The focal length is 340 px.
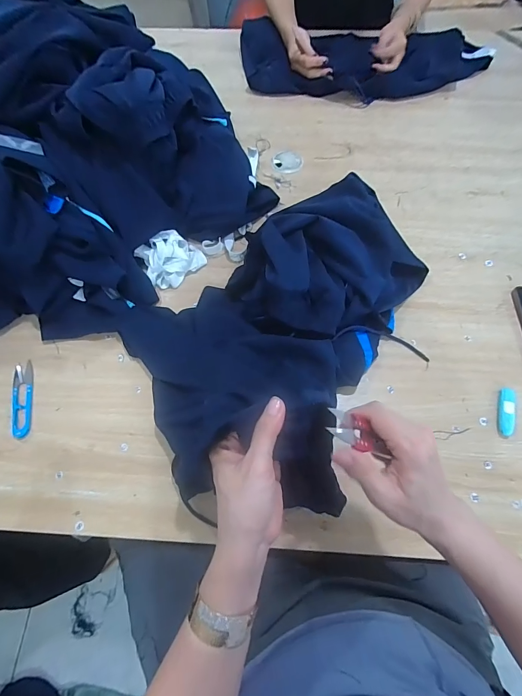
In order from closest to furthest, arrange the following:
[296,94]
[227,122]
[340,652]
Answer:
1. [340,652]
2. [227,122]
3. [296,94]

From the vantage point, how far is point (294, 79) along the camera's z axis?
30.07 inches

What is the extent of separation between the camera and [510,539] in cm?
42.6

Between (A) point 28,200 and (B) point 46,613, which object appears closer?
(A) point 28,200

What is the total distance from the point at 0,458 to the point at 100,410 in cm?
14.6

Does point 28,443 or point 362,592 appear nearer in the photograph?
point 362,592

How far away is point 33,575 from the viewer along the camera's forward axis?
0.695m

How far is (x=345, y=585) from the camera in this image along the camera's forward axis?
15.88 inches

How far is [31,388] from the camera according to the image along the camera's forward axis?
0.528m

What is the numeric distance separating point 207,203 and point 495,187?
543 millimetres

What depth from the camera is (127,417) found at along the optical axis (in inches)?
20.11

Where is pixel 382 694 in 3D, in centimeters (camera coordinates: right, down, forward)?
(10.2, 29.2, 29.0)

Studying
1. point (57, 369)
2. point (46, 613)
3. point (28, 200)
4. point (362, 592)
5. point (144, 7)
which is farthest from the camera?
point (144, 7)

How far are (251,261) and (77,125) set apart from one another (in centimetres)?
30.2

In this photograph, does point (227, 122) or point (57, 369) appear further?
point (227, 122)

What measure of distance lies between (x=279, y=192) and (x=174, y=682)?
0.699 metres

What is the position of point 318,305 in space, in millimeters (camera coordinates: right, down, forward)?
(86, -63, 515)

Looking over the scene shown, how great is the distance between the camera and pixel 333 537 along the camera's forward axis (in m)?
0.441

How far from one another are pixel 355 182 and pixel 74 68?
1.487 feet

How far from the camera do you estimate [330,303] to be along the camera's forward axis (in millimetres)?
520

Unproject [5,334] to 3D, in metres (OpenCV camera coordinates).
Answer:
(-0.420, -0.022, 0.566)

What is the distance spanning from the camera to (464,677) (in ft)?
1.049

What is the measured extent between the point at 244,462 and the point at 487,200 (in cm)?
67.8
